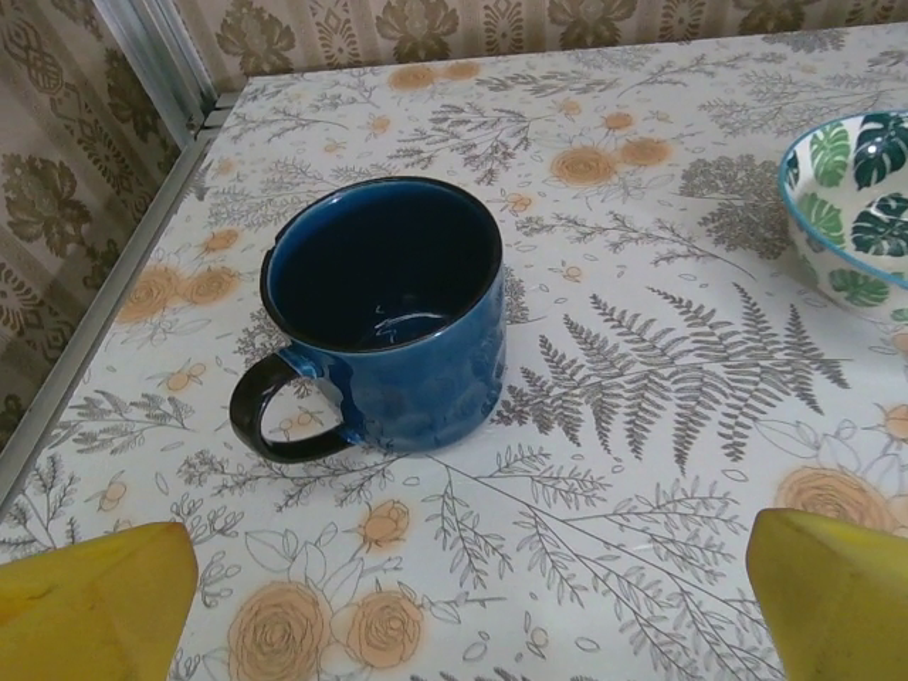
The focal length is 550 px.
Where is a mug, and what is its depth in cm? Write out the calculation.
Location: (383, 284)
Opposite edges: (367, 182), (367, 444)
Size in pixels = 444 − 182 = 262 px
Physical size ≈ 10.9 cm
Depth = focal length × physical size ÷ size in pixels = 550 × 10.9 ÷ 262 = 22.9 cm
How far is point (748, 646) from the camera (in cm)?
18.8
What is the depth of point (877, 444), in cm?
22.4
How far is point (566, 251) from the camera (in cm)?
31.0
